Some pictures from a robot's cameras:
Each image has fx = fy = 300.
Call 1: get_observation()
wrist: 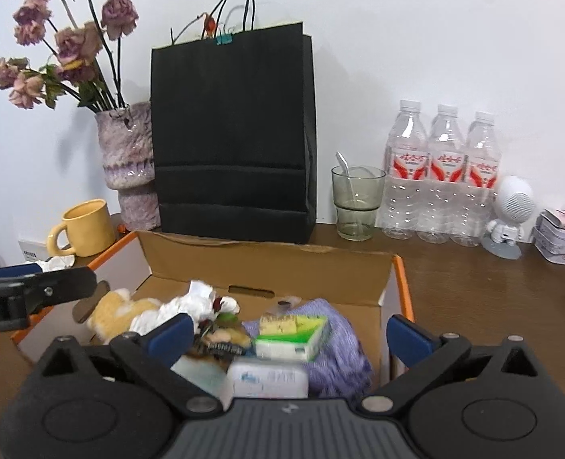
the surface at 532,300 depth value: 29.9 cm.
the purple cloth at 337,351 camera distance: 23.4 cm.
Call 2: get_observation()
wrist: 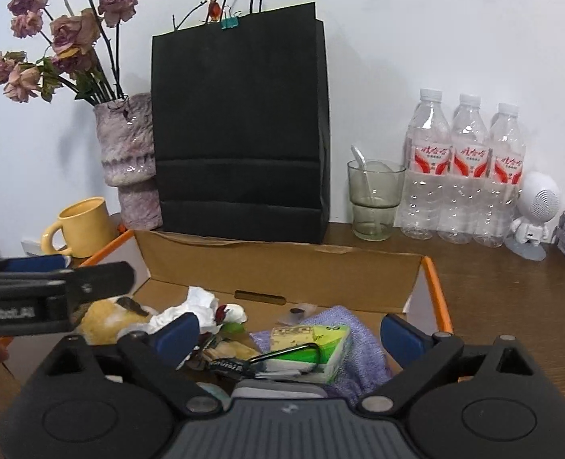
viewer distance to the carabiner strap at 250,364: 19.0 cm.
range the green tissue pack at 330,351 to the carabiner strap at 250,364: 5.5 cm.
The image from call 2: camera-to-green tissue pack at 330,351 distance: 19.0 cm.
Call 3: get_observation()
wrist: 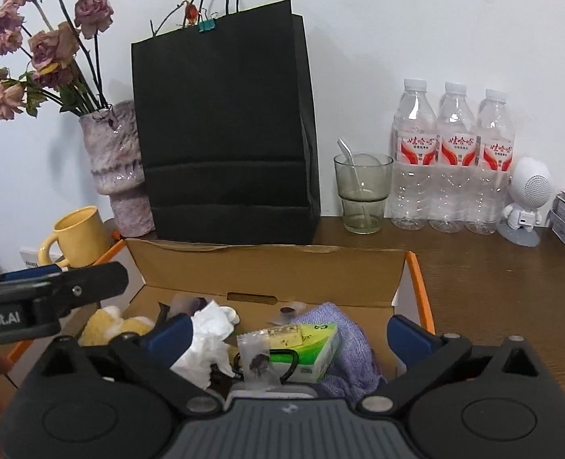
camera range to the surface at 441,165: 37.2 cm.
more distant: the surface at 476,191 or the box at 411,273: The surface at 476,191.
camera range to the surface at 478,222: 40.2 cm.
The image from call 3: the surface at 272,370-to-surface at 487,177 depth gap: 16.9 cm.
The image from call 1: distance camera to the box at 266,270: 33.9 cm.
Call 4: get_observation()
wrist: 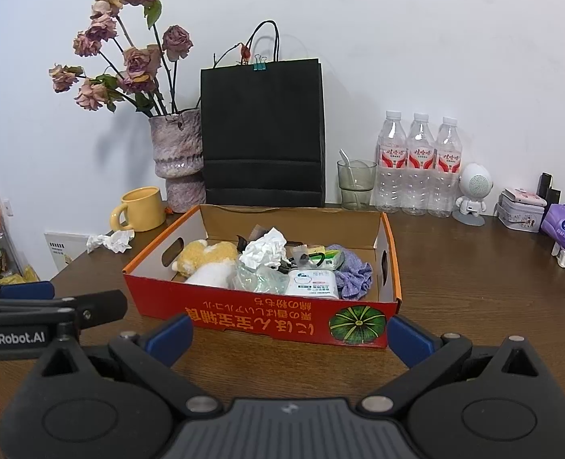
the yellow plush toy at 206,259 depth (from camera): 39.5 cm.
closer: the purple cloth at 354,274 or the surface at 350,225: The purple cloth at 354,274.
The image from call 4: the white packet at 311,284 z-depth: 34.7 cm.
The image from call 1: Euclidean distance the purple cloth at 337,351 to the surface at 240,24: 51.5 cm.
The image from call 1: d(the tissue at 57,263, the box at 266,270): 37.5 cm.
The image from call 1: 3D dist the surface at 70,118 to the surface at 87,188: 20.3 cm.
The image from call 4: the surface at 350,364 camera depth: 28.7 cm.
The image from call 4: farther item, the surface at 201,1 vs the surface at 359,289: The surface at 201,1.
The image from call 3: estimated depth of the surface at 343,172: 40.2 cm.
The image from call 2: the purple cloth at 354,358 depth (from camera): 20.5 cm.
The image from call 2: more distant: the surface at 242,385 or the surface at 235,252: The surface at 235,252.
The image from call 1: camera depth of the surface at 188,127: 41.9 cm.
